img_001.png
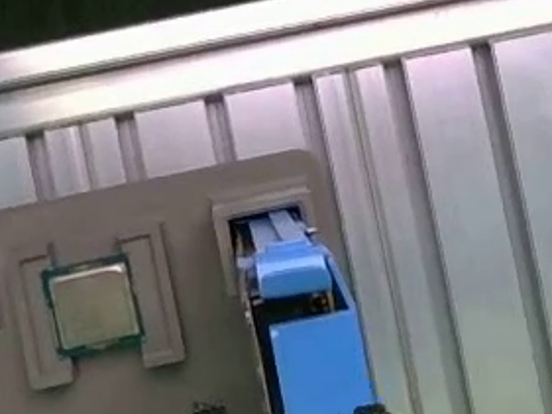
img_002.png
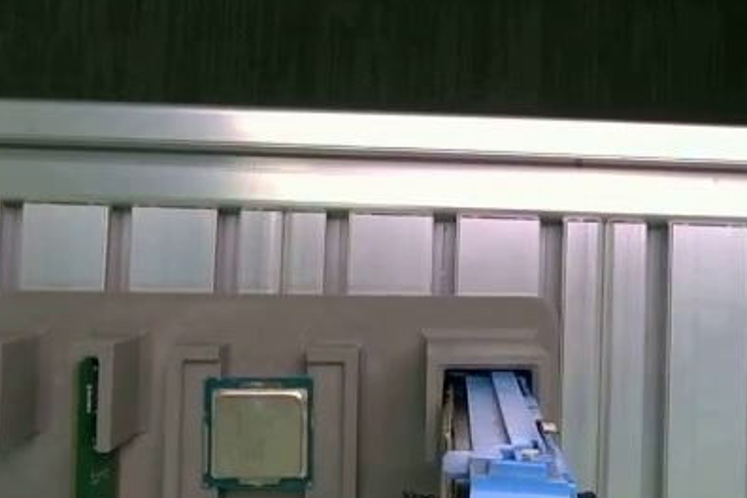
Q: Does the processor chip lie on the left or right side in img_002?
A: left
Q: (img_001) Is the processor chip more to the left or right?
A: left
